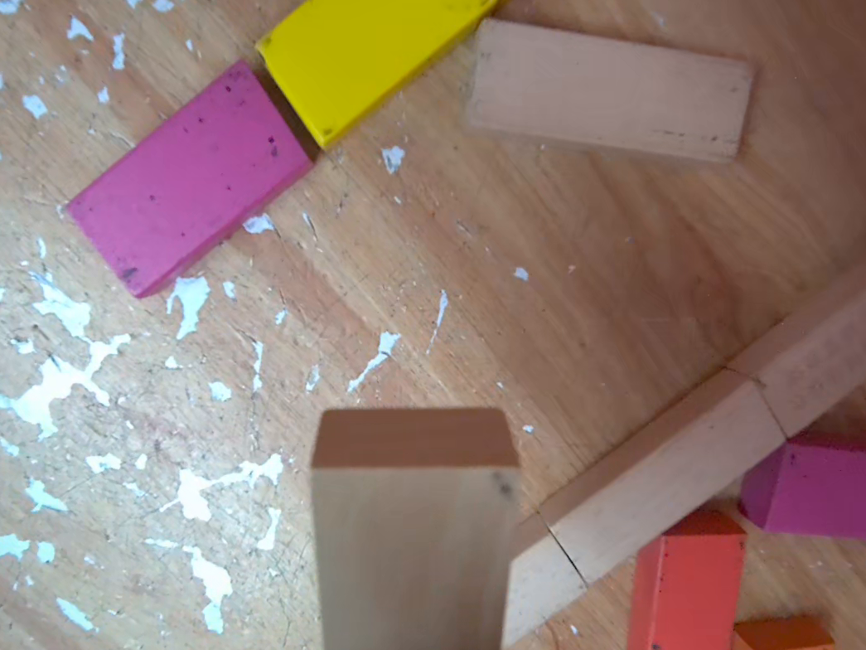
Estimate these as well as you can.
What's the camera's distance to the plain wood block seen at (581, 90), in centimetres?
The depth is 14.8 centimetres.
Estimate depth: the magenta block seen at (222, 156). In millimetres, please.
The camera is 146 millimetres from the magenta block seen at (222, 156).
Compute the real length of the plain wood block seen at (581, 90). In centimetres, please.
It's 7.5 centimetres long.
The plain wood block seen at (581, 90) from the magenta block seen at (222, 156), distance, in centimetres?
My estimate is 9.6 centimetres.
